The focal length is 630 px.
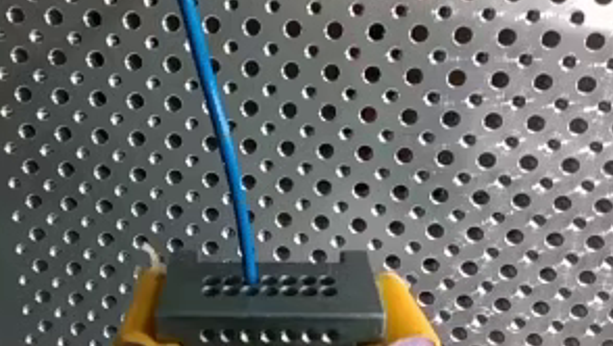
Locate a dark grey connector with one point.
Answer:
[272, 301]

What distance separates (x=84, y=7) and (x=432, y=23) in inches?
6.69

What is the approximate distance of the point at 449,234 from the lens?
337 mm

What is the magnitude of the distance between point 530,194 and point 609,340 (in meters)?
0.098

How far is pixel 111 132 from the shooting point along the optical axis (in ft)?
1.076

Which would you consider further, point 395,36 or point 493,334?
point 493,334

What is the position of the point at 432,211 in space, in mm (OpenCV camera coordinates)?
(66, 20, 333)

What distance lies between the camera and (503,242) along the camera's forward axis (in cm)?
33.7

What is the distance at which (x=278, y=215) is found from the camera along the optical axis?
1.111ft

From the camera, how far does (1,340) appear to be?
0.371 meters

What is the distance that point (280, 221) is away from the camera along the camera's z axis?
0.343 metres

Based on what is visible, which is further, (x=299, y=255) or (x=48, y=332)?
(x=48, y=332)

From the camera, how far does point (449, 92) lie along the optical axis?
31.5cm

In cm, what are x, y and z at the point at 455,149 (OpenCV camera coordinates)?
(7.5, -1.2, 32.3)

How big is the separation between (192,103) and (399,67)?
0.344 ft

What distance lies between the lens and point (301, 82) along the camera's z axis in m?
0.316

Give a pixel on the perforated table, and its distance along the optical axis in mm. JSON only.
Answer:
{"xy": [493, 142], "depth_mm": 322}

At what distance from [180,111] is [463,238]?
163 mm
